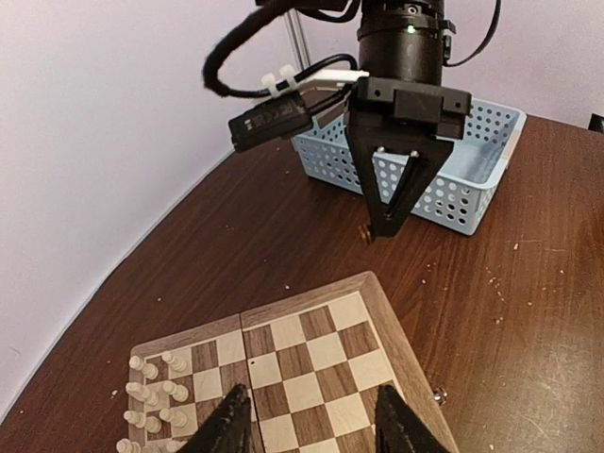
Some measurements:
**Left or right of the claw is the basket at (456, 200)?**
I'm going with right.

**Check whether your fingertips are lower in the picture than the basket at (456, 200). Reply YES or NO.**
YES.

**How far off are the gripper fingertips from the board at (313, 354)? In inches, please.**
The board at (313, 354) is 7.2 inches away.

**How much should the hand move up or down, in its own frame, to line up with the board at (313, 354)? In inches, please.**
Shift 4.7 inches down.

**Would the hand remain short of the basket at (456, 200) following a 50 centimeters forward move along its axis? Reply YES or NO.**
NO

